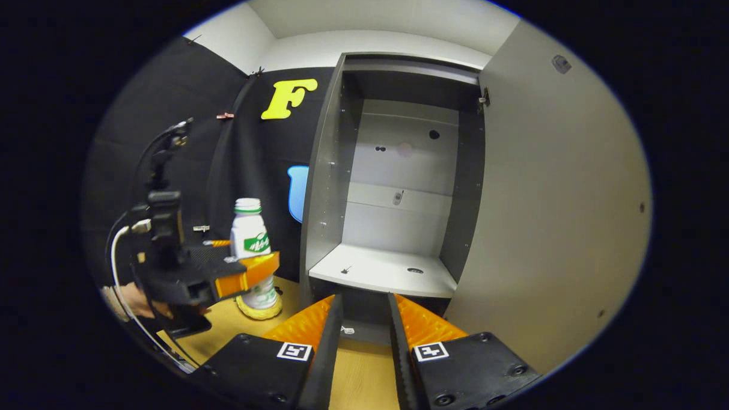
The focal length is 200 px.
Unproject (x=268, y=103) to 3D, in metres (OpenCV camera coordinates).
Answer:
(-0.464, -0.562, 0.735)

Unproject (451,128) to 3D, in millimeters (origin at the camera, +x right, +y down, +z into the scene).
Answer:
(292, -294, 562)

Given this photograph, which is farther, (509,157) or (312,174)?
(312,174)

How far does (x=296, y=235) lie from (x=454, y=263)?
61.3 centimetres

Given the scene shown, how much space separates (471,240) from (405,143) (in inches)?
15.60

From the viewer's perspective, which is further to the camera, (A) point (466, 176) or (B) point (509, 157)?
(A) point (466, 176)

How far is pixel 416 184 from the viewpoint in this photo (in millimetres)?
592

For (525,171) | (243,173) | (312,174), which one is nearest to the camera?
(525,171)

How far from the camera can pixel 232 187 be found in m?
0.75

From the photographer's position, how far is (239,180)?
73.5 centimetres

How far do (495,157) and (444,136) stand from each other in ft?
1.11

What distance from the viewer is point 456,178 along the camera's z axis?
54.9cm

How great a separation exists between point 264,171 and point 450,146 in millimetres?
747

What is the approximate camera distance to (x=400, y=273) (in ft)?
1.42

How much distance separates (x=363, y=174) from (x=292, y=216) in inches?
14.63

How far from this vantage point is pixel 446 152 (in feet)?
1.87

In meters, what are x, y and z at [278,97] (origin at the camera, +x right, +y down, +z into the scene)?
(-0.416, -0.592, 0.734)

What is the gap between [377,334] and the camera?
405 millimetres

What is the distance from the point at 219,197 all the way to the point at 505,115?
1.08 meters

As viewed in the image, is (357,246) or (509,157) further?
(357,246)

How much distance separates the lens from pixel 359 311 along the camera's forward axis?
506 mm

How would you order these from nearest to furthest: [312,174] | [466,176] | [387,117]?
[312,174]
[466,176]
[387,117]

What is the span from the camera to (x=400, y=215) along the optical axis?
60.1cm
